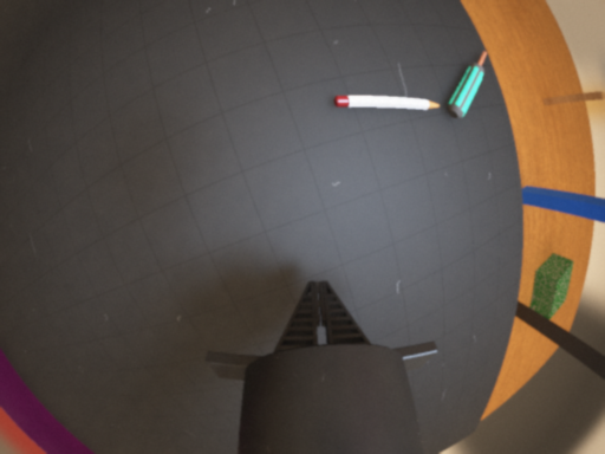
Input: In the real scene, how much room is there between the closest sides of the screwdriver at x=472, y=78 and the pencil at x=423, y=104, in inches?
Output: ~0.2 inches
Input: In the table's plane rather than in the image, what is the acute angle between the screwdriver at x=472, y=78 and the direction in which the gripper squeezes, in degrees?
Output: ~53 deg
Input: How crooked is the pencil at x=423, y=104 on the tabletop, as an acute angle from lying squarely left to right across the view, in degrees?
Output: ~7 deg
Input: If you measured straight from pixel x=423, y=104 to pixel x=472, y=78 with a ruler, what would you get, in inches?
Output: ~2.6 inches
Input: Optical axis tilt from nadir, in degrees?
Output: ~14 deg
